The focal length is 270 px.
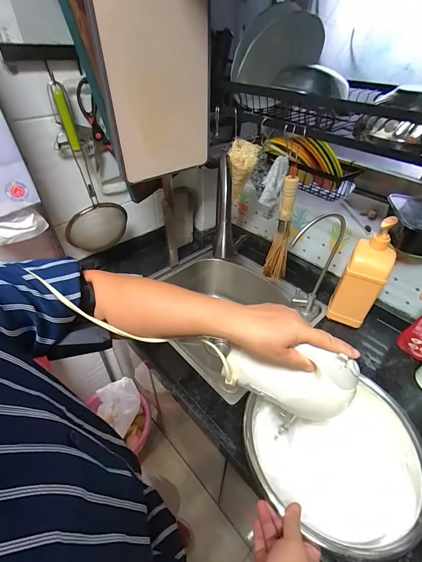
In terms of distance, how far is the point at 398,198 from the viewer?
0.66 meters

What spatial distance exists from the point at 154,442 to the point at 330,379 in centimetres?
115.5

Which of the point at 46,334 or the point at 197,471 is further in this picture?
the point at 197,471

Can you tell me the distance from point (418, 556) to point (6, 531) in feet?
1.77

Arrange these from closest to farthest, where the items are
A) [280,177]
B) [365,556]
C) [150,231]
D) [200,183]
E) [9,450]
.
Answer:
1. [9,450]
2. [365,556]
3. [280,177]
4. [200,183]
5. [150,231]

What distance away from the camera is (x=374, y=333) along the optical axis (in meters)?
0.74

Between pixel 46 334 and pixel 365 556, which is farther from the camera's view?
pixel 365 556

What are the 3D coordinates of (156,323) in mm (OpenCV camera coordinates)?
(-67, 52, 339)

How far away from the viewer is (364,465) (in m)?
0.47

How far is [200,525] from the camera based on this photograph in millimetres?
1035

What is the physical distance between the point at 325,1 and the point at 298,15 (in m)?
0.32

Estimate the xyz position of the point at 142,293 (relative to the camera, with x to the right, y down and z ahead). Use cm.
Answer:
(-8.7, 1.6, 34.6)

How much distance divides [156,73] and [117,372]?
1067mm

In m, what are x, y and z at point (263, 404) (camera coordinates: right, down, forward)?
(0.099, 0.233, 0.516)

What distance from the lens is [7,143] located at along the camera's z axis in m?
0.50

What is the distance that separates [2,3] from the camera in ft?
1.54

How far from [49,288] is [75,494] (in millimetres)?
187

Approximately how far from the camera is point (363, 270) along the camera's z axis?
2.063ft

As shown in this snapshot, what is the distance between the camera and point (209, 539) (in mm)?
1002

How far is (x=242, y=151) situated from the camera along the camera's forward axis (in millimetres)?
642

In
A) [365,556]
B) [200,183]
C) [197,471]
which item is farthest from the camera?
[197,471]

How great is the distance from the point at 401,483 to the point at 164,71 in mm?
924

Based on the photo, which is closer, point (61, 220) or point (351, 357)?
point (351, 357)
